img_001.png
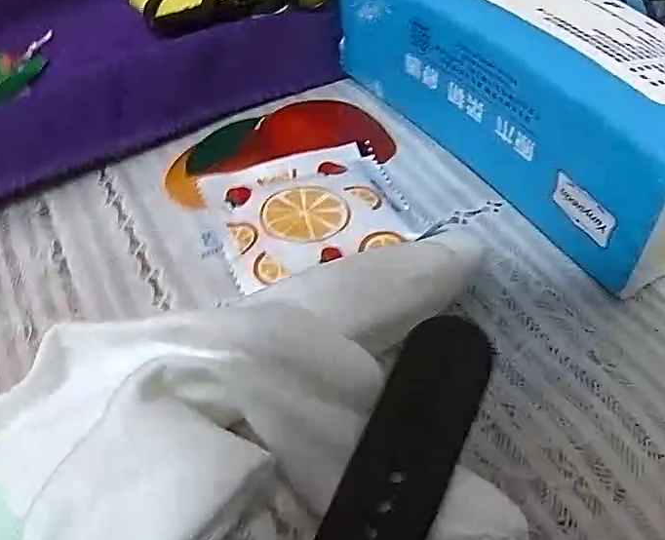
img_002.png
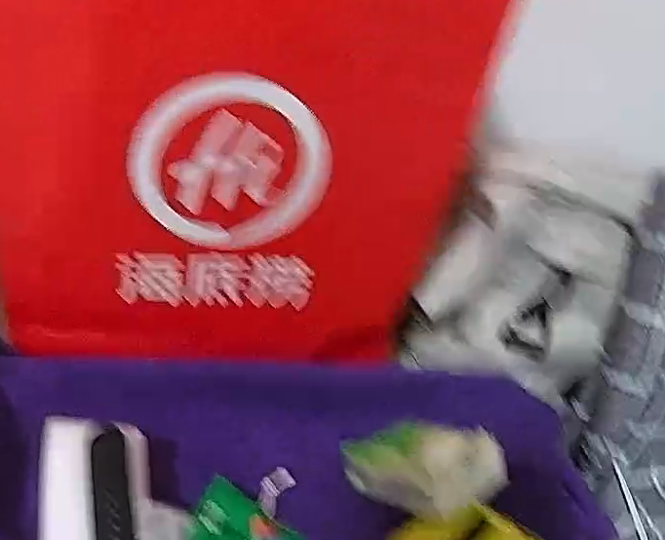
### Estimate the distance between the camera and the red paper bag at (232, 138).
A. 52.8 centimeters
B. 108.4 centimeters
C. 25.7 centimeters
C.

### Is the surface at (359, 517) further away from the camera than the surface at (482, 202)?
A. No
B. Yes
A.

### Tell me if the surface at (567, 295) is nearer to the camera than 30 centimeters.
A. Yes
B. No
B.

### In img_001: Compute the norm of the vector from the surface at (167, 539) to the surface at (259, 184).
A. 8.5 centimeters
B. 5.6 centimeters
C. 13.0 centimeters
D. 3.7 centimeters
C.

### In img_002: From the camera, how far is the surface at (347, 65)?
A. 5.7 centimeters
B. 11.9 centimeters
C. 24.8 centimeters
C.

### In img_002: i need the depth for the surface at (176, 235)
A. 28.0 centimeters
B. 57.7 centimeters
A.

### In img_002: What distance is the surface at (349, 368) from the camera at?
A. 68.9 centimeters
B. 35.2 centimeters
B.

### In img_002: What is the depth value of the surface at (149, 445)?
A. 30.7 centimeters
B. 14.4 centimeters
A.

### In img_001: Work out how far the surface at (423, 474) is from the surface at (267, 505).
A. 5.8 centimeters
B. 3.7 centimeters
B.

